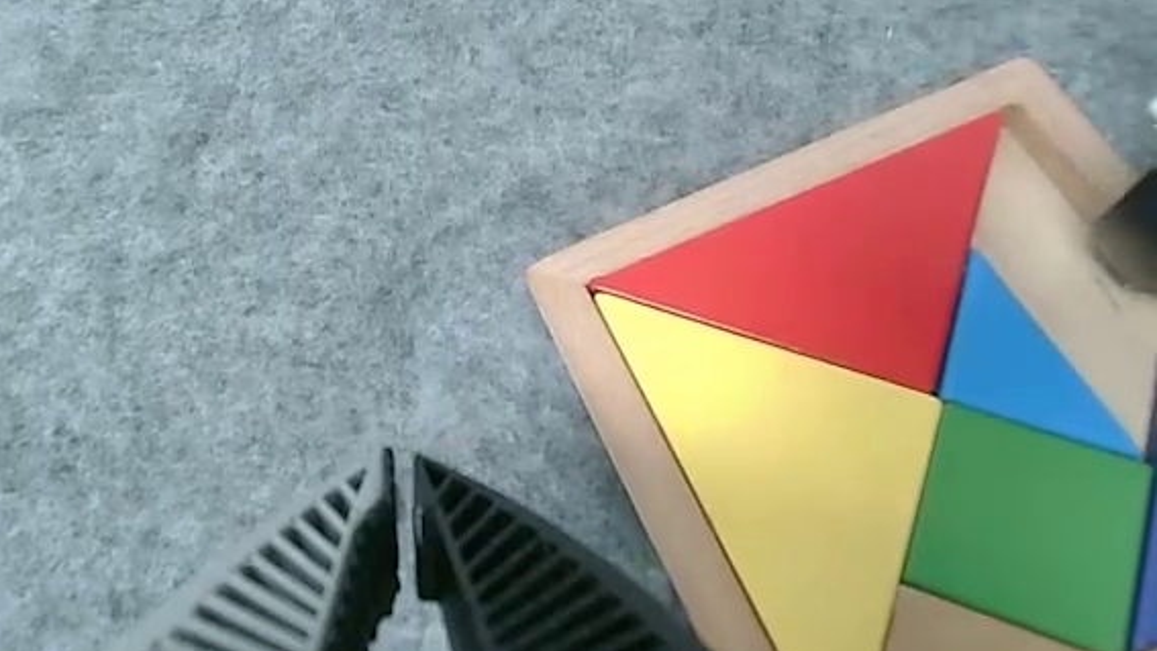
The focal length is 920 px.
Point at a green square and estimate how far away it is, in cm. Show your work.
Location: (1035, 527)
Edges: (1005, 619), (1061, 438)
Size in pixels = √((1061 − 1005)² + (619 − 438)²) = 189 px
Physical size ≈ 3.6 cm
Distance from the camera = focal length × physical size / size in pixels = 920 × 3.6 / 189 = 17.5 cm
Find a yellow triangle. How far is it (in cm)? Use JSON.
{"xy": [780, 486], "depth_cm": 17.8}
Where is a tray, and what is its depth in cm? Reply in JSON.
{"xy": [772, 192], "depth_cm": 20.4}
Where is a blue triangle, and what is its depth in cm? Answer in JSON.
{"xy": [1015, 366], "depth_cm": 18.2}
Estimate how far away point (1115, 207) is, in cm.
18.2
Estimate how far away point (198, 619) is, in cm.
9.2
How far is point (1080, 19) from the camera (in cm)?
21.4
